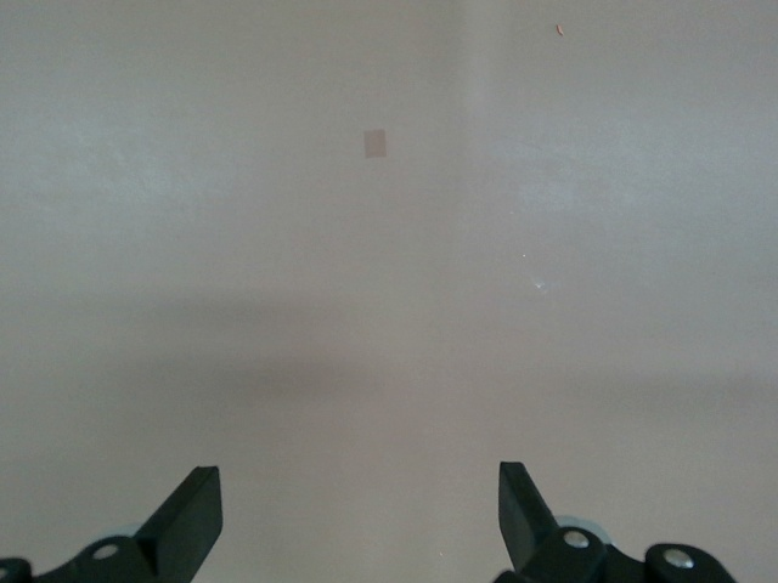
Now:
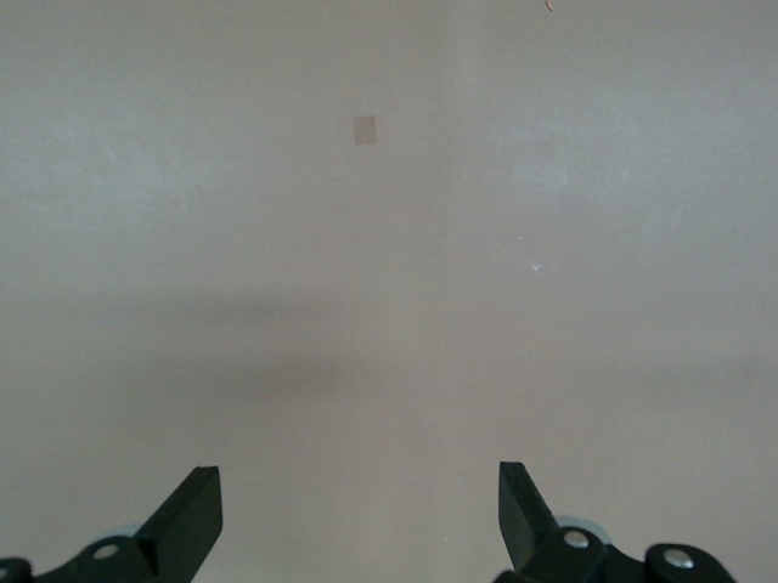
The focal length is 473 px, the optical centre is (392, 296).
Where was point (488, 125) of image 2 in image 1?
[496, 144]
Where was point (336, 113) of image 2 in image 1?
[346, 126]
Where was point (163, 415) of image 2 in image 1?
[162, 420]
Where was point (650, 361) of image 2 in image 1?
[648, 380]
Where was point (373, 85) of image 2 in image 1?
[385, 100]
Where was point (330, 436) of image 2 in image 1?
[328, 445]
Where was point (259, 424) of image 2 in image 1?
[258, 431]
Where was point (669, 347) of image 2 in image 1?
[666, 367]
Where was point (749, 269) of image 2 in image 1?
[745, 292]
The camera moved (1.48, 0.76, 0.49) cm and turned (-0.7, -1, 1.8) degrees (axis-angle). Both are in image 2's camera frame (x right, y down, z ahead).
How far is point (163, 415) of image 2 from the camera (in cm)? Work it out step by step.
Match in image 1: (162, 420)
Lens distortion: small
With the camera's turn undone = (162, 420) rotated by (0.7, 1, -1.8) degrees = (177, 420)
Parallax in x = 177 - 163 = 14 px
Pixels from centre = 177 - 392 = -215 px
Depth = (focal length * move right - pixels from centre * move ahead) / parallax = (473 * 1.48 - (-215) * 0.49) / 14 = (700.04 - (-105.35)) / 14 = 805.39 / 14 = 57.5 cm
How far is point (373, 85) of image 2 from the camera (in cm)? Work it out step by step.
Match in image 1: (385, 100)
Lens distortion: small
With the camera's turn undone = (385, 100) rotated by (0.7, 1, -1.8) degrees = (387, 93)
Parallax in x = 387 - 373 = 14 px
Pixels from centre = 387 - 392 = -5 px
Depth = (focal length * move right - pixels from centre * move ahead) / parallax = (473 * 1.48 - (-5) * 0.49) / 14 = (700.04 - (-2.45)) / 14 = 702.49 / 14 = 50.2 cm
